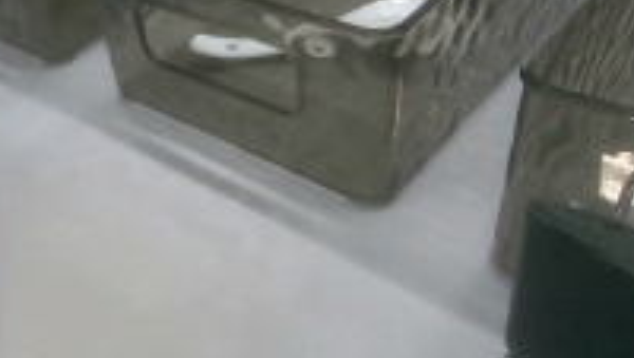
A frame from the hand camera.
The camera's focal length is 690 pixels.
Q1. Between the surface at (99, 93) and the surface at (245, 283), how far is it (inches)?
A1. 5.7

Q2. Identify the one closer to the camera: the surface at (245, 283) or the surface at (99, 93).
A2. surface at (245, 283)

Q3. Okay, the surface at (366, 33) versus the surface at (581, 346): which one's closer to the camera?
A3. surface at (581, 346)

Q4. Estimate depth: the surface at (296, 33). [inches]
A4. 9.2

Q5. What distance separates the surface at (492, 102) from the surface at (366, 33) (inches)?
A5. 4.5

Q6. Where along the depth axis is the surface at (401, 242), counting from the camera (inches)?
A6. 10.1

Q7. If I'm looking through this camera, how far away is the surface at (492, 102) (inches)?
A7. 12.5

